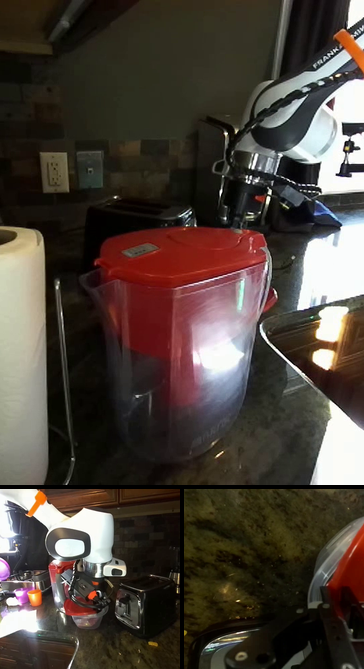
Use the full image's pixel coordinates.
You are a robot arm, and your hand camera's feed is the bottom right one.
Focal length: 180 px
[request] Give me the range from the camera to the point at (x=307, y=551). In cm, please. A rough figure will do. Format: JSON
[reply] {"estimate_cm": 24}
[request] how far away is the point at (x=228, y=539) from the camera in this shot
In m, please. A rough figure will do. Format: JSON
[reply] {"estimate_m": 0.22}
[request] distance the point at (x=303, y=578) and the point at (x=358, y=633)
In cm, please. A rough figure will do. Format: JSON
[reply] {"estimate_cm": 15}
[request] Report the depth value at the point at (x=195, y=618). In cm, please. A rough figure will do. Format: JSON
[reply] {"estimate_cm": 27}
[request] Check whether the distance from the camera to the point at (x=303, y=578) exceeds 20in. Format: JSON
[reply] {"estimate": false}
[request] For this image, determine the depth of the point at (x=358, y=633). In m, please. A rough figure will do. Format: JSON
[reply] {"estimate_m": 0.12}
